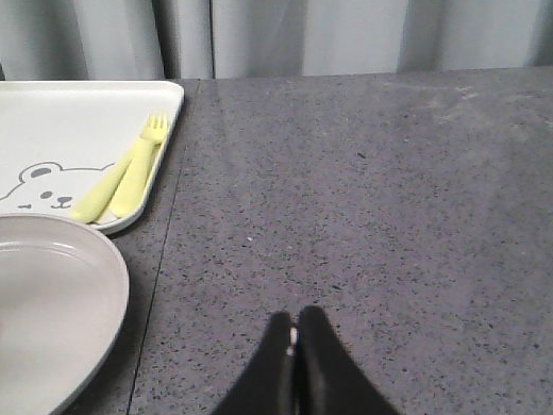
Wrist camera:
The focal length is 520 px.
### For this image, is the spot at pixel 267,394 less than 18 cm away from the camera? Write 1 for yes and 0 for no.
1

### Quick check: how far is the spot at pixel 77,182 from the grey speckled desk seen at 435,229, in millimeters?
approx 304 mm

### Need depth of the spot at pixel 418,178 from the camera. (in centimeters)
Somewhere near 46.3 cm.

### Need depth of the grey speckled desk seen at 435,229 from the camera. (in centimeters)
Somewhere near 40.5 cm.

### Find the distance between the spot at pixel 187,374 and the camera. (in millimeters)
Roughly 307 mm from the viewpoint.

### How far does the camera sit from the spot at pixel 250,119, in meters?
The depth is 0.560 m.

